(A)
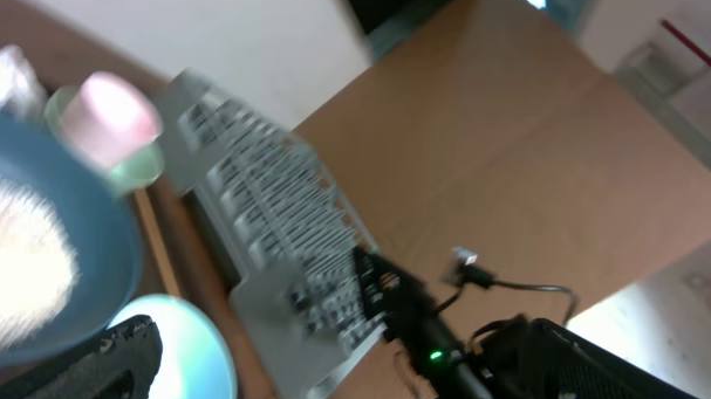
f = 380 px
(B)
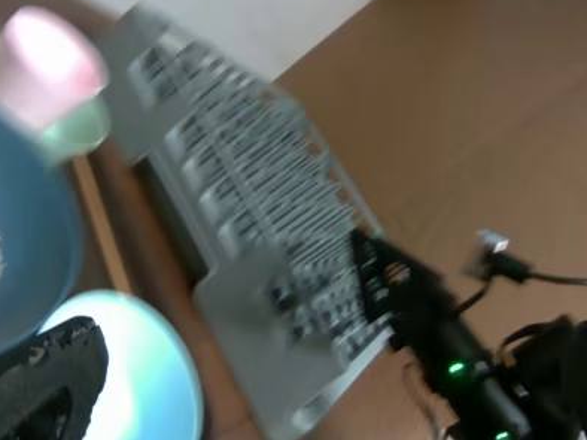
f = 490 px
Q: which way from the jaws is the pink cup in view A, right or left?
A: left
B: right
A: A
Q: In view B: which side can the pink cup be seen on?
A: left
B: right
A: A
